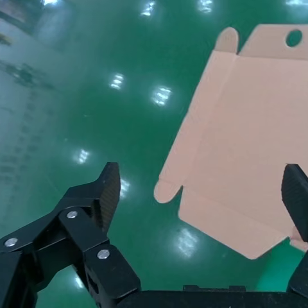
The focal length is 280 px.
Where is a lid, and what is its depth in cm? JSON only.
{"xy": [272, 128], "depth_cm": 39.7}
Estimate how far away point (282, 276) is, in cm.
35.7
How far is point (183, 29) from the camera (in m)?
0.615
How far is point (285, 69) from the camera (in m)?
0.415
